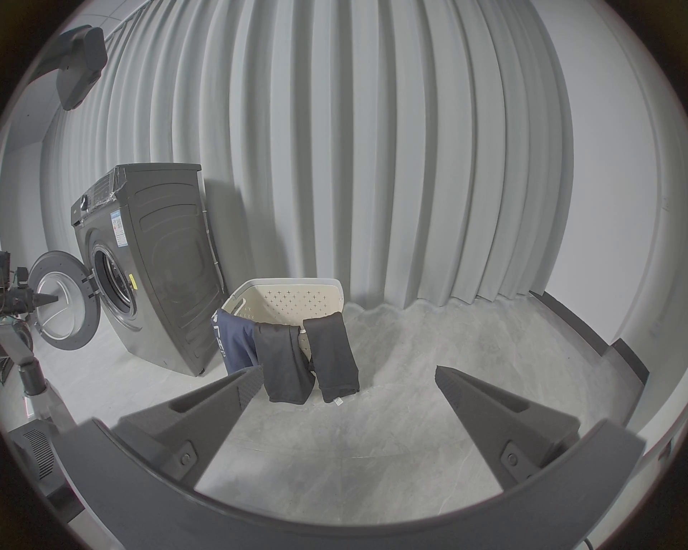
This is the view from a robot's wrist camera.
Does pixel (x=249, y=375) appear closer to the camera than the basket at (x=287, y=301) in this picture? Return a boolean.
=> True
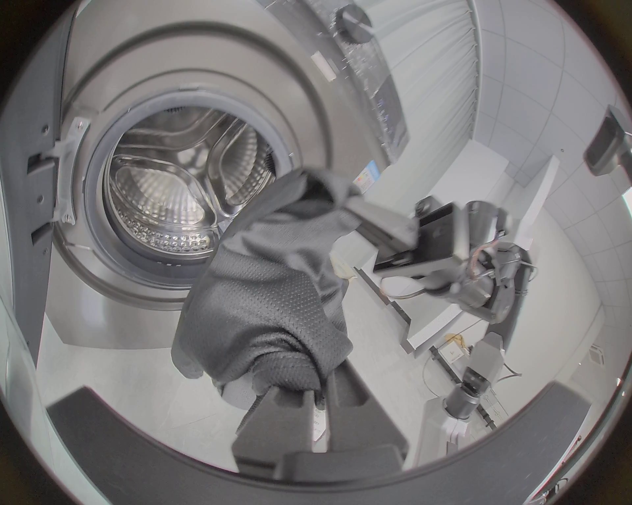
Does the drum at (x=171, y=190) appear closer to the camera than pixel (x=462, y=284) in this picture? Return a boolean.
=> False
